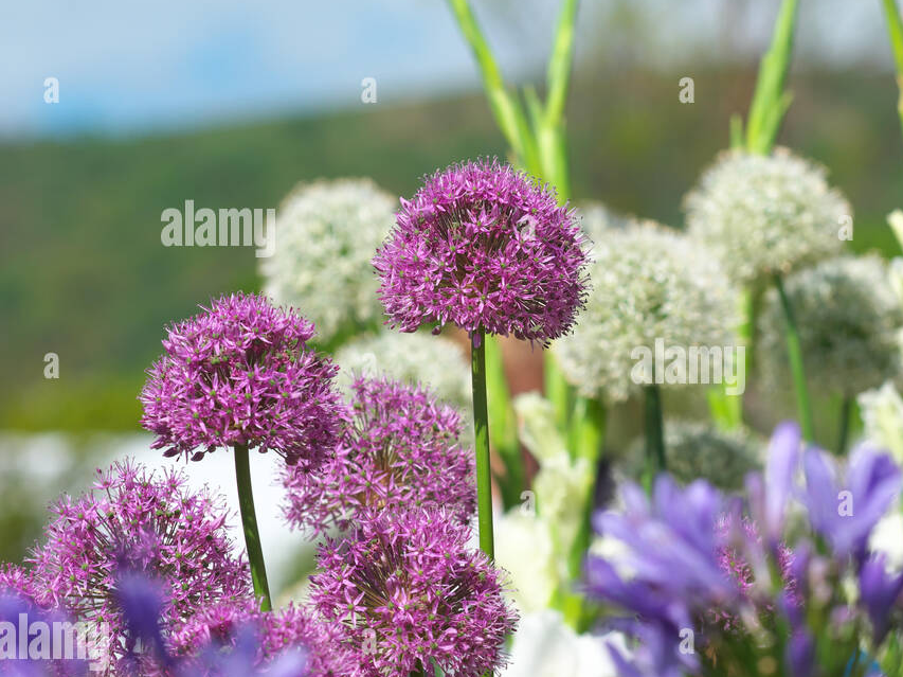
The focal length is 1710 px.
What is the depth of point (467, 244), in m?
0.740
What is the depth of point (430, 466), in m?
0.795
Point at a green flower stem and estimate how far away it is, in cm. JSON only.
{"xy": [490, 552], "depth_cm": 73.5}
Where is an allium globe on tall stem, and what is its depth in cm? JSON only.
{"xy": [483, 288], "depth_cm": 73.9}
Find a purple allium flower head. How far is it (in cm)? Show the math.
Position in the image: (138, 548)
Endpoints: (33, 573), (226, 534)
Span in the image = √((226 - 33)² + (573 - 534)²) = 197 px
True span ≈ 8.5 cm
Depth = focal length · true span / span in the image = 1710 · 8.5 / 197 = 73.8 cm
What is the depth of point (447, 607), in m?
0.720
